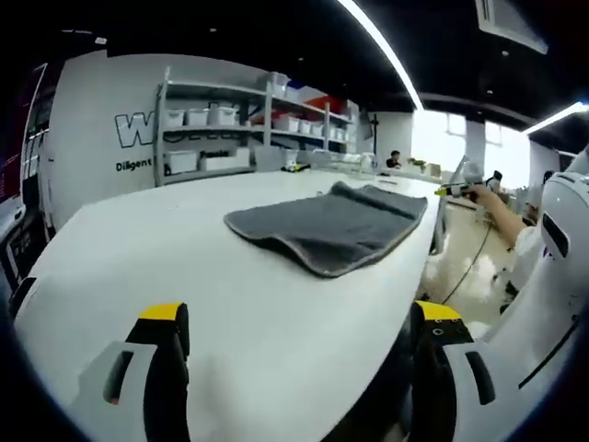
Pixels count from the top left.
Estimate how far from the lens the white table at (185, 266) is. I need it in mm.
234
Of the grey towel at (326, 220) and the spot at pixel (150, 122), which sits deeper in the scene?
spot at pixel (150, 122)
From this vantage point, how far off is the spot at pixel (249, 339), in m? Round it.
0.14
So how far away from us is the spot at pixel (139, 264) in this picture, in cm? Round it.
22
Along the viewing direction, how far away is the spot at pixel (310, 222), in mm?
397
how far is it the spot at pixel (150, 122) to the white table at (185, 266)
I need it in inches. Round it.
109
